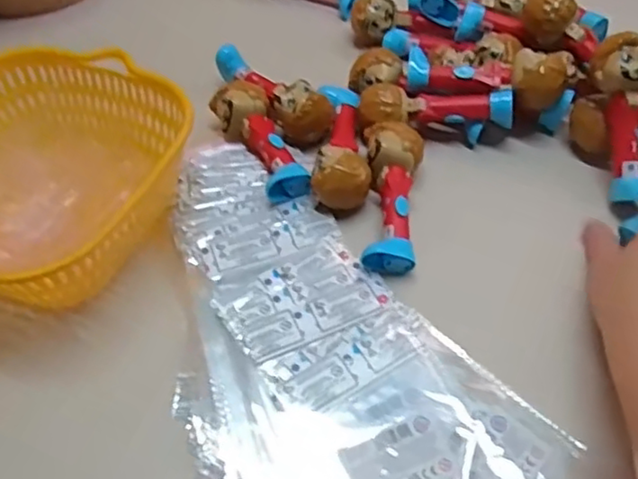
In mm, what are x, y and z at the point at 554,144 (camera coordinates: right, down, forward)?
(198, -80, 536)

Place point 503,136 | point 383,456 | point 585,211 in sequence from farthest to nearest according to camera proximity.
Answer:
point 503,136
point 585,211
point 383,456

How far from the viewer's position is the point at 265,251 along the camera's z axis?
0.46 metres

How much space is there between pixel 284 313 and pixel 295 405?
0.207 feet

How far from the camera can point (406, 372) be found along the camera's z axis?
40.3 centimetres

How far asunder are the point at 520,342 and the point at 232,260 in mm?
204

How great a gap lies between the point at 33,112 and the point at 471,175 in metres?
0.36

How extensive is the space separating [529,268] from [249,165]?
230 mm

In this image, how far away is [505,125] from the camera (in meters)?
0.51

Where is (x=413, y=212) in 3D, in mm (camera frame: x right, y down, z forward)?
(73, -21, 497)

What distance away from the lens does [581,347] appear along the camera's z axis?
0.42 meters

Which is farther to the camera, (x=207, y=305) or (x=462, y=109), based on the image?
(x=462, y=109)

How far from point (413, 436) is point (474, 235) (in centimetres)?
16.8

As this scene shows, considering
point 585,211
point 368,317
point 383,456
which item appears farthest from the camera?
point 585,211

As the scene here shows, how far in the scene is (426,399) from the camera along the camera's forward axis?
15.46 inches

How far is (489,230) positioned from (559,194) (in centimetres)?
6.5

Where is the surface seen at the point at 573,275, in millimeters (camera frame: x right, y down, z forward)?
(181, 26, 456)

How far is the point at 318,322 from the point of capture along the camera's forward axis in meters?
0.43

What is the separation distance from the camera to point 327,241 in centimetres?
46.9

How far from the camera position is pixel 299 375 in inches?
15.91

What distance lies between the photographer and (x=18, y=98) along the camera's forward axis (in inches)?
20.55

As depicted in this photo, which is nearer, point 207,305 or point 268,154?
point 207,305
